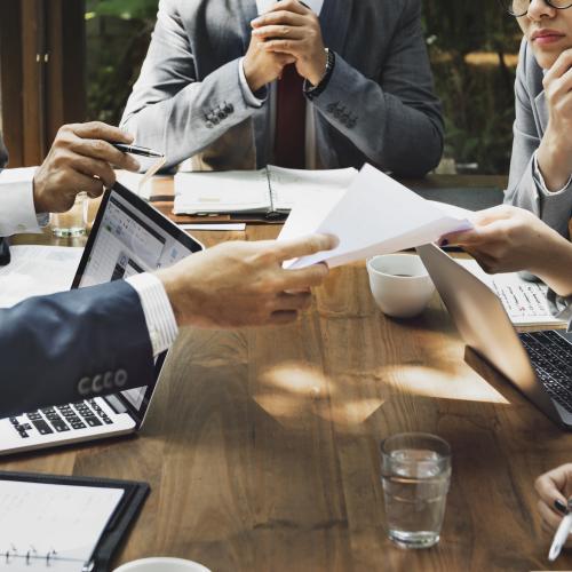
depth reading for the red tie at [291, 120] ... 318 cm.
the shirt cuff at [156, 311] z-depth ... 181 cm.
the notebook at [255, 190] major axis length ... 31 cm.
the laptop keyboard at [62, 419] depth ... 189 cm.
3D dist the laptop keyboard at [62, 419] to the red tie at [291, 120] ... 140 cm.
